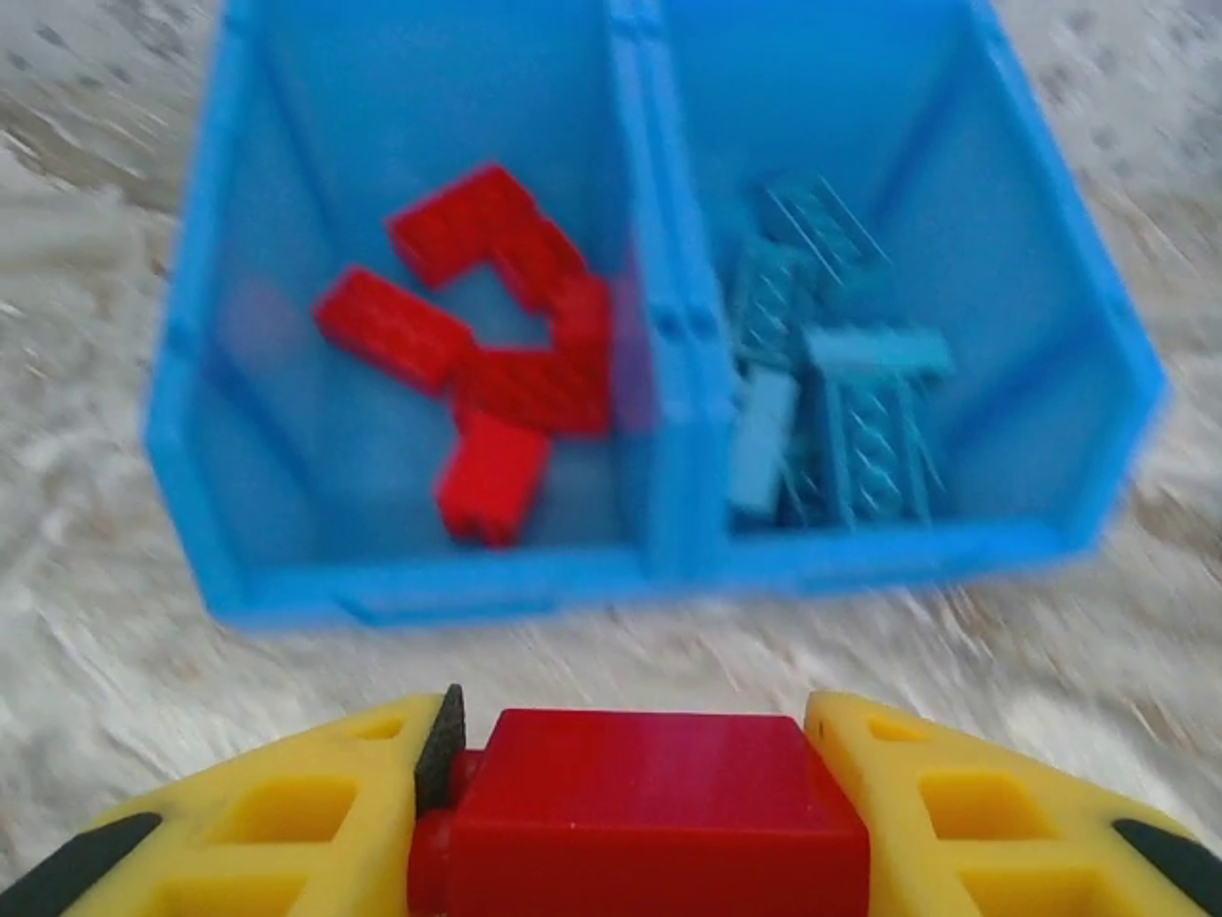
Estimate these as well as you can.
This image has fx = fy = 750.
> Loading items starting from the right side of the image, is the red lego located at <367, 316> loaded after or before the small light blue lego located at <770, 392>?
after
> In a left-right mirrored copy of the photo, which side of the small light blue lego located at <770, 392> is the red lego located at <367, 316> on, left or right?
right
